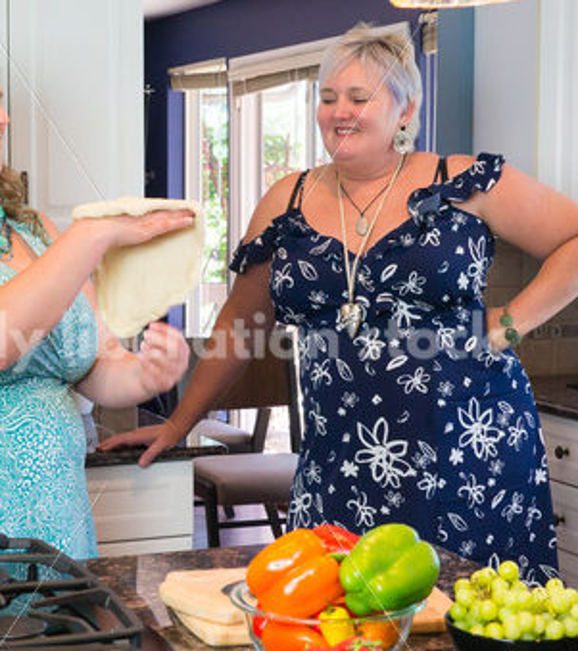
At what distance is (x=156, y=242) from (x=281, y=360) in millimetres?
2633

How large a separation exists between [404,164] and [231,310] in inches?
18.7

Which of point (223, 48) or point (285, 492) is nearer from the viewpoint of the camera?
point (285, 492)

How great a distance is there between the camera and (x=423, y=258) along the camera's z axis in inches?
96.4

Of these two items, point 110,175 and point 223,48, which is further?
point 223,48

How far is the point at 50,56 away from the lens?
3.05 m

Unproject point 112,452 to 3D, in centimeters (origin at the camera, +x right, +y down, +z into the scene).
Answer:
(-40, 28, 285)

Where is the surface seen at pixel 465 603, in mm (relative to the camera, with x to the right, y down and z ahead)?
(191, 301, 1399)

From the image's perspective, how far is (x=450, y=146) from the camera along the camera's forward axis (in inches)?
174

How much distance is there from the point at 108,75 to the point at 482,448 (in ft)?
4.31

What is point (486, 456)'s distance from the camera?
2.52 meters

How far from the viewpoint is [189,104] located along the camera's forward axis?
826 cm

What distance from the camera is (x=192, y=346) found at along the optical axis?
4.23m

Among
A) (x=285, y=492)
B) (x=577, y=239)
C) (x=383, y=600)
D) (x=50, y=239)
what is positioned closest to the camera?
(x=383, y=600)

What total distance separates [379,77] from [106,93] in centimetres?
89

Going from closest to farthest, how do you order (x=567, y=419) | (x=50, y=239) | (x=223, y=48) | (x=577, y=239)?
(x=50, y=239)
(x=577, y=239)
(x=567, y=419)
(x=223, y=48)

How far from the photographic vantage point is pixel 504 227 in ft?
8.52

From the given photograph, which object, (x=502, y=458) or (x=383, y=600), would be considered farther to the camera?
(x=502, y=458)

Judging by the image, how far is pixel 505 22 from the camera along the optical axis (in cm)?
381

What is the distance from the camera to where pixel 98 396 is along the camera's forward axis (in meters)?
2.12

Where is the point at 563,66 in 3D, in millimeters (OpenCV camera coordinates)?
(768, -727, 3672)

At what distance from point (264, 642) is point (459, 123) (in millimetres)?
3395

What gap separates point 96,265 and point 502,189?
3.26 ft
